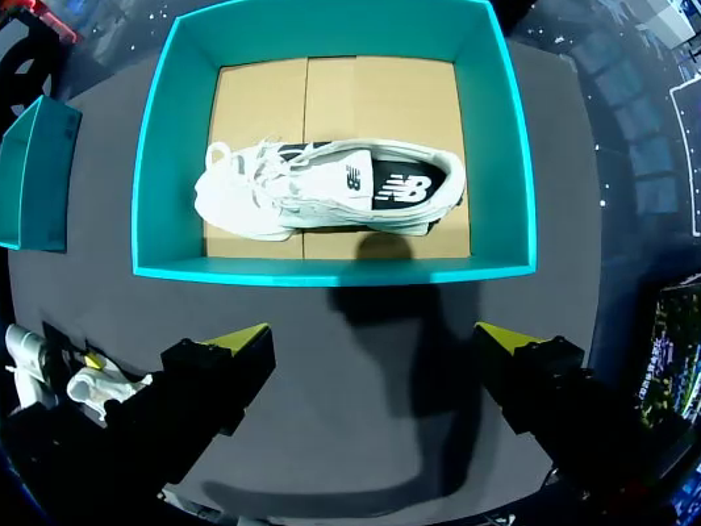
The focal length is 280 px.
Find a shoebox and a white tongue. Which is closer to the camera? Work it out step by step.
Shoebox: at (328, 63), depth: about 34.0 cm
White tongue: at (338, 176), depth: about 24.0 cm
Depths: 24.0 < 34.0
Closer to the camera: white tongue
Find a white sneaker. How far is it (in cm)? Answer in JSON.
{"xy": [268, 190], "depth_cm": 23.9}
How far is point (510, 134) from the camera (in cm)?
23.2
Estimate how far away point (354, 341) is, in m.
0.339
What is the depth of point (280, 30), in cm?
27.2
